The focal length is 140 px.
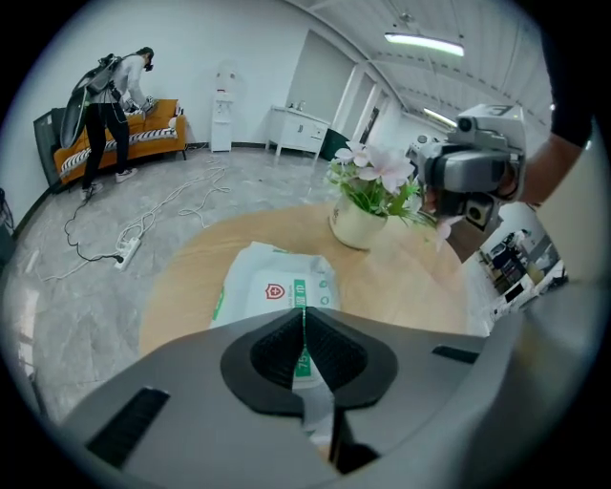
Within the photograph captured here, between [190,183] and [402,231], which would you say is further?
[190,183]

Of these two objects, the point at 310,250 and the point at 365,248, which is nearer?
the point at 310,250

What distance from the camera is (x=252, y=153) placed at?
2.03 m

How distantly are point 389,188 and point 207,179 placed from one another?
58.99 inches

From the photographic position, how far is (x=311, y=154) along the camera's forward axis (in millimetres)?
2908

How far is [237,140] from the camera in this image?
6.649 ft

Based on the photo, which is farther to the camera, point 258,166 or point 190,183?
point 258,166

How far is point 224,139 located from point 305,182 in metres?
1.38

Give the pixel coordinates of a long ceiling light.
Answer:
(424, 43)

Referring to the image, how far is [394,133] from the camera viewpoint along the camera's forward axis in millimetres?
3970

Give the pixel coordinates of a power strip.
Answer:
(127, 249)

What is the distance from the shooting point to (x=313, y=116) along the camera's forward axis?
2057mm

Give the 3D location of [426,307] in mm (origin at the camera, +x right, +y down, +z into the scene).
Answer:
(250, 139, 226)

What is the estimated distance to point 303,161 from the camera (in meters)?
2.36

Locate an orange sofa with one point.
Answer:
(160,138)

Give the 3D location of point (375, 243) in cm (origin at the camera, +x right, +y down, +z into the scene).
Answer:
(17.1, 0.9, 32.3)

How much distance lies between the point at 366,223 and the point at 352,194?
55 mm

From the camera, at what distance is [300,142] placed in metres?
2.32

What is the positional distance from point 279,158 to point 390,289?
2.46 meters

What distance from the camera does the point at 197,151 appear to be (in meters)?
1.61
